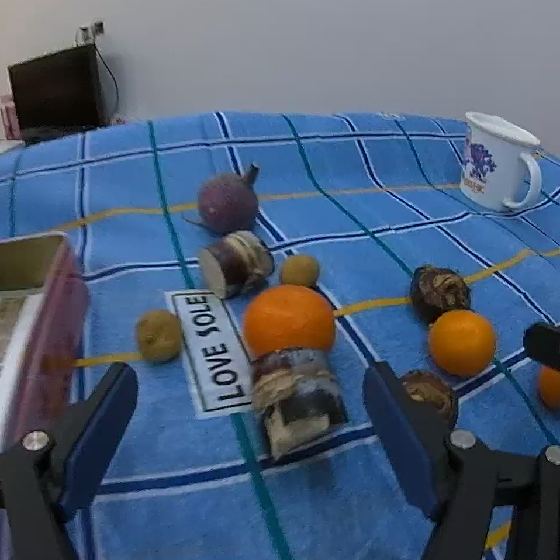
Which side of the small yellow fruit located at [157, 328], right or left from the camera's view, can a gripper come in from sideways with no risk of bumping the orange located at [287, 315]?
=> left
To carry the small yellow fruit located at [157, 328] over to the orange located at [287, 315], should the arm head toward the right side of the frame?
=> yes
